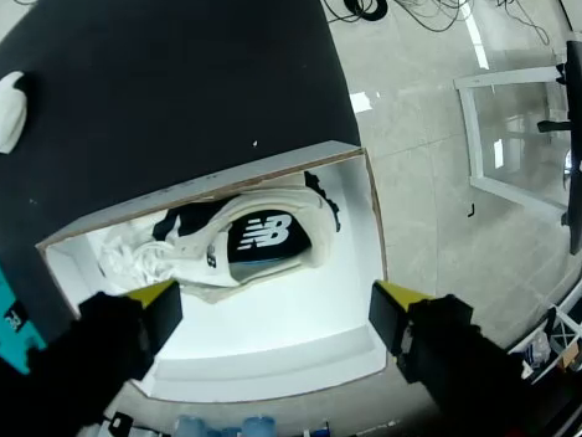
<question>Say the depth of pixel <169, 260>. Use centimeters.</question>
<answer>21.4 cm</answer>
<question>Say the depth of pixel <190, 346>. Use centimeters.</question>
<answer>37.9 cm</answer>
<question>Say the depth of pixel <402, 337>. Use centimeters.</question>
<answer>7.6 cm</answer>
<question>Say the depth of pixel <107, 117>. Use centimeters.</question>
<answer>25.4 cm</answer>
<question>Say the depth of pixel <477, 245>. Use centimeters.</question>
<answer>133.0 cm</answer>
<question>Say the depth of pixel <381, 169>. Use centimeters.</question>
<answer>111.4 cm</answer>
